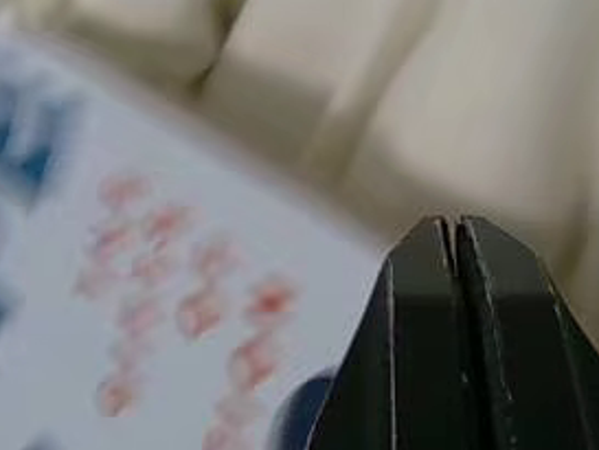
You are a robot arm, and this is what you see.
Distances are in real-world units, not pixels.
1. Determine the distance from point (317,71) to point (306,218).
5.3 centimetres
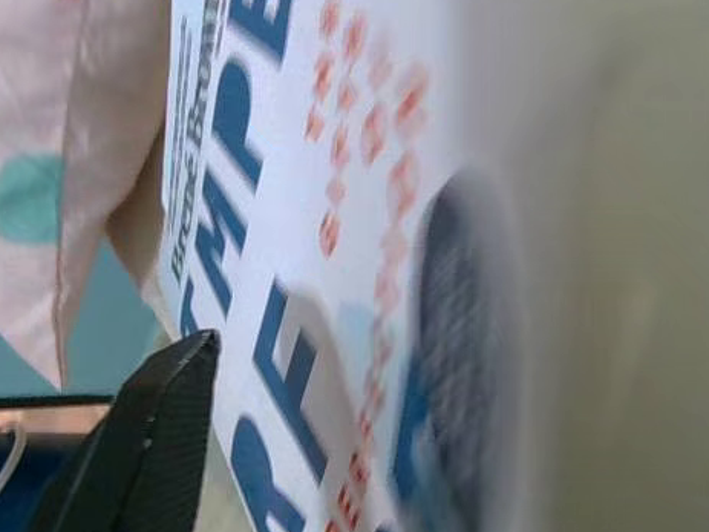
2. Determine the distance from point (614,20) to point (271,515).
11.9 centimetres
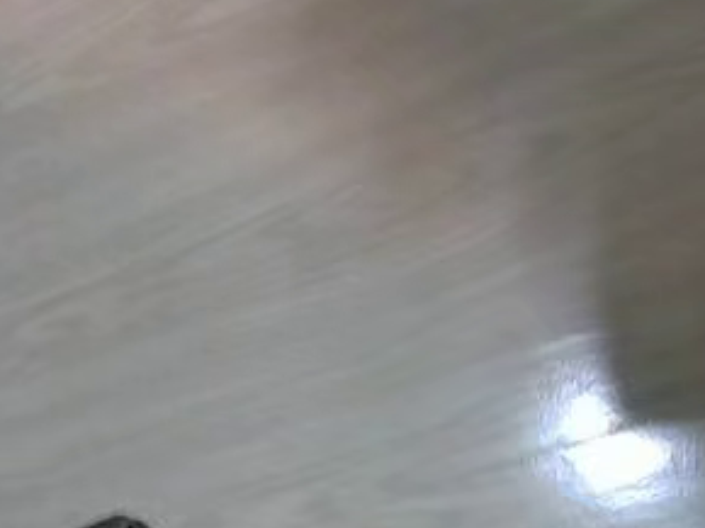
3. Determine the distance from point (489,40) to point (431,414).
21.0 centimetres
